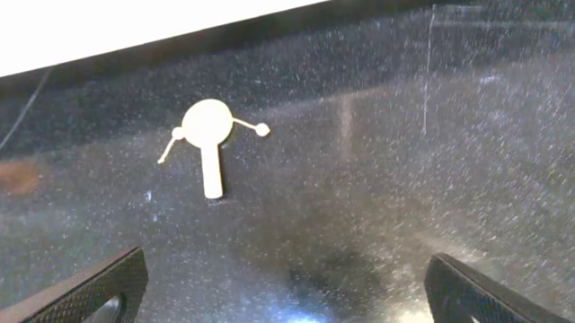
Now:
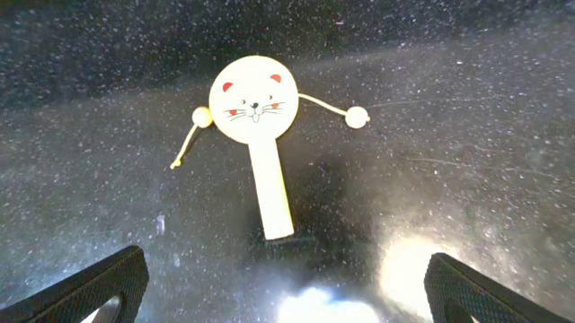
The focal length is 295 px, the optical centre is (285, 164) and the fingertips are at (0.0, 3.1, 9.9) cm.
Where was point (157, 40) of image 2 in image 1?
[158, 95]
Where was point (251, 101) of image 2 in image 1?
[203, 123]
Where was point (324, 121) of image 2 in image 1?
[246, 134]
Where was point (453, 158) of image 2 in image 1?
[318, 150]
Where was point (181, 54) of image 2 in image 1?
[170, 101]
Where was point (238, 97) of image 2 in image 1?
[197, 121]
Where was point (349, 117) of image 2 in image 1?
[257, 129]
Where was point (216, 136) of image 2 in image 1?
[186, 145]
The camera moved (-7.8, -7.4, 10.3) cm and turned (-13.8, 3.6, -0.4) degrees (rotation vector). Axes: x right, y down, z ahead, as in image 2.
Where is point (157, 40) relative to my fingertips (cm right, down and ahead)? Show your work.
Same point in image 1: (158, 95)
Lens distortion: small
Corrected for the turn = (158, 95) rotated by (13.8, -3.6, 0.4) degrees = (123, 9)
Shift in x = 123 - 157 = -34 px
Pixels from centre = 123 - 285 = -162 px
Depth = (focal length * move right - pixels from centre * move ahead) / shift = (295 * (-7.8) - (-162) * 10.3) / (-34) = (-2301 - (-1668.6)) / (-34) = -632.4 / (-34) = 18.6 cm
Right of the camera = (x - centre x) * depth / focal length = (157 - 285) * 18.6 / 295 = -8.1 cm
Down from the camera = (y - centre y) * depth / focal length = (40 - 164) * 18.6 / 295 = -7.8 cm
Offset = (right, down, depth) - fingertips = (-8.1, -7.8, 18.6) - (0.0, 3.1, 9.9) = (-8.1, -10.9, 8.7) cm
Between the fingers? no
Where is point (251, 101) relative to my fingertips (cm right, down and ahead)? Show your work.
Same point in image 1: (203, 123)
Lens distortion: small
Corrected for the turn = (203, 123) rotated by (13.8, -3.6, 0.4) degrees = (177, 44)
Shift in x = 177 - 251 = -74 px
Pixels from centre = 177 - 285 = -108 px
Depth = (focal length * move right - pixels from centre * move ahead) / shift = (295 * (-7.8) - (-108) * 10.3) / (-74) = (-2301 - (-1112.4)) / (-74) = -1188.6 / (-74) = 16.1 cm
Right of the camera = (x - centre x) * depth / focal length = (251 - 285) * 16.1 / 295 = -1.9 cm
Down from the camera = (y - centre y) * depth / focal length = (101 - 164) * 16.1 / 295 = -3.4 cm
Offset = (right, down, depth) - fingertips = (-1.9, -3.4, 16.1) - (0.0, 3.1, 9.9) = (-1.9, -6.5, 6.2) cm
Between the fingers? no
